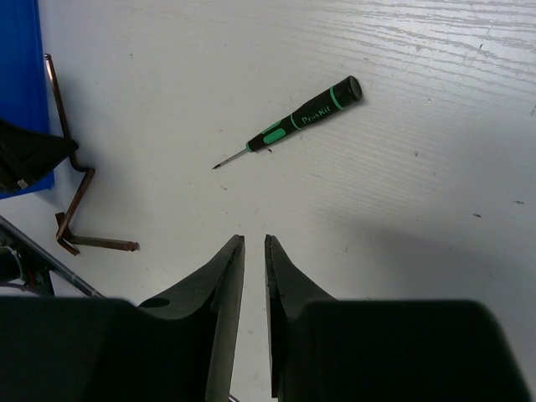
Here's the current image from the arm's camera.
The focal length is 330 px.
If this image were a map with north pointing down, which of the brown hex key seen at (65, 238) or the screwdriver seen at (345, 92) would lie further north?
the brown hex key
If this image were projected onto a thin screen and watched from behind the screen, would the brown hex key seen at (65, 238) appear to the left or right of the screwdriver seen at (345, 92)?
right
Between the claim that the screwdriver seen at (345, 92) is further left than the brown hex key seen at (65, 238) and the claim that the brown hex key seen at (65, 238) is further left than the screwdriver seen at (345, 92), which is correct, the second claim or the first claim?
the second claim
First claim: the screwdriver seen at (345, 92) is nearer the camera than the brown hex key seen at (65, 238). Second claim: the brown hex key seen at (65, 238) is nearer the camera than the screwdriver seen at (345, 92). Which is true, the second claim or the first claim?
the first claim
If you spun the picture half a turn, which of the screwdriver seen at (345, 92) or the brown hex key seen at (65, 238) would sit lower in the frame?
the screwdriver
